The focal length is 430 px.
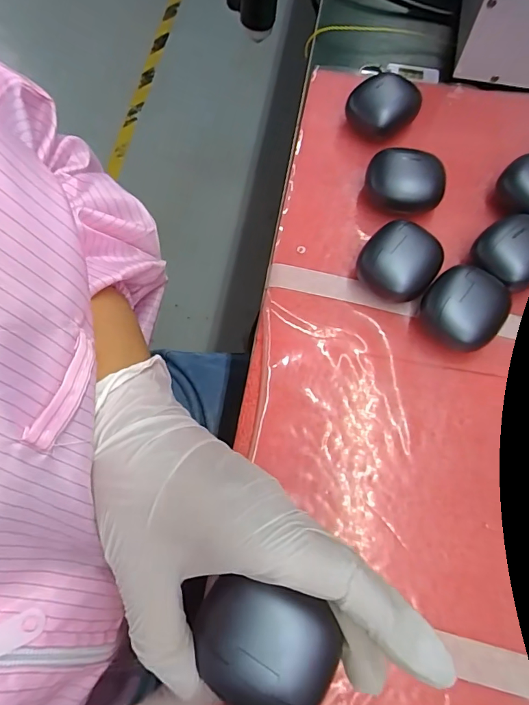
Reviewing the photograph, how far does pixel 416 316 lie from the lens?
0.305 metres

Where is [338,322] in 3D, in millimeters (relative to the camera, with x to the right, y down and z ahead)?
(52, -21, 303)

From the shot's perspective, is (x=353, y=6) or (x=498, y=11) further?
(x=353, y=6)

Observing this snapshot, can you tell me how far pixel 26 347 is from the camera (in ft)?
0.499

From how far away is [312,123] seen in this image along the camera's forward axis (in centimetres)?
37.4

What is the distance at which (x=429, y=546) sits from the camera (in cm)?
25.2

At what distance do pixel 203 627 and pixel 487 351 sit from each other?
0.786ft

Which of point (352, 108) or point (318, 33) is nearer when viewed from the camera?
point (352, 108)

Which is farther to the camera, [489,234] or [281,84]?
[281,84]

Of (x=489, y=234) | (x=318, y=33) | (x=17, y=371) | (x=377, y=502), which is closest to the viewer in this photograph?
(x=17, y=371)

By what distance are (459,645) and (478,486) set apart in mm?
85

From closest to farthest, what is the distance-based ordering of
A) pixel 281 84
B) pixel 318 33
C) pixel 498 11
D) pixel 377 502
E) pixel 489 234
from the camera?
pixel 377 502 < pixel 489 234 < pixel 498 11 < pixel 318 33 < pixel 281 84

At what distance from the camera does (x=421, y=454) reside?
27.1 cm

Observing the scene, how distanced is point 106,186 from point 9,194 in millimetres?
116

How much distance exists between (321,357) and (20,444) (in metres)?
0.190

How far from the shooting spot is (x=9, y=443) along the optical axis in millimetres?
149

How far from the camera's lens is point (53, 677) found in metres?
0.170

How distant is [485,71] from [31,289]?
420 millimetres

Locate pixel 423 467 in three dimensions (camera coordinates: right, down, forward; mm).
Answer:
(98, 71, 269)

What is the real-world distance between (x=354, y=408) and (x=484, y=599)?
0.126 m

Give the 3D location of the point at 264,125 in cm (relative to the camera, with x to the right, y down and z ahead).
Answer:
(-0.2, -106.7, 204.3)

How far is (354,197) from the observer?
13.62 inches

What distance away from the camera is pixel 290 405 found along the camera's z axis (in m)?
0.283
